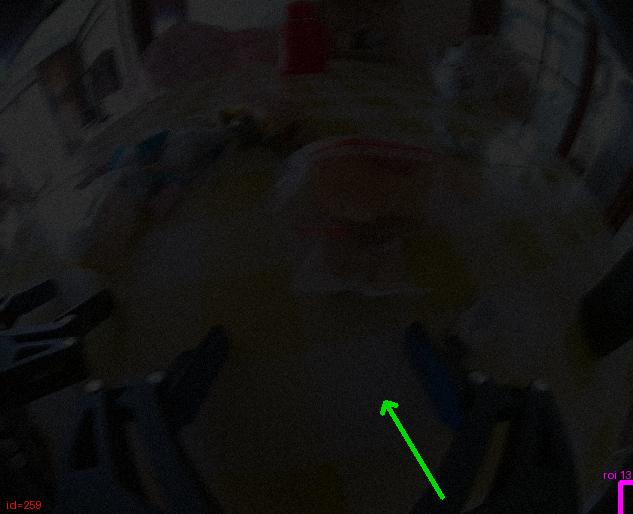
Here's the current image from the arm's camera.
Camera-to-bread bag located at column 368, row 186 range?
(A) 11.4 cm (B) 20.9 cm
A
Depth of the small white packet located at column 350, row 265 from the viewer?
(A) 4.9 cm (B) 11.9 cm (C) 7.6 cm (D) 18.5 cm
B
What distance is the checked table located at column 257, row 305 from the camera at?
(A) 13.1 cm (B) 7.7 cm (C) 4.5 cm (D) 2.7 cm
A
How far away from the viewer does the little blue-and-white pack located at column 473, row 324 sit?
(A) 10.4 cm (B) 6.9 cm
A
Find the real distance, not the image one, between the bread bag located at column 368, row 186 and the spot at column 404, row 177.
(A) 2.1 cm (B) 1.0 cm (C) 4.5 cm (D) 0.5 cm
A
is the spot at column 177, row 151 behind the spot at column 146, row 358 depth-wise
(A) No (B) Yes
B
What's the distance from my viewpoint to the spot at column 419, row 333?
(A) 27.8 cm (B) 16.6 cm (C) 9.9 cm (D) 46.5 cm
C
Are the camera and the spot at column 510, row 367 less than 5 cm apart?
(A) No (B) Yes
A
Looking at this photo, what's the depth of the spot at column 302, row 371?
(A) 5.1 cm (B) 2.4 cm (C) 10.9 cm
C
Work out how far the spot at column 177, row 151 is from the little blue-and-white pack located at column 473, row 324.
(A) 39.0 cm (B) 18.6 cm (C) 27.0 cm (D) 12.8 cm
C
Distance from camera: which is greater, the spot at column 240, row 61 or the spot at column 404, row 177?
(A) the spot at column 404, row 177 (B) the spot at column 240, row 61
B
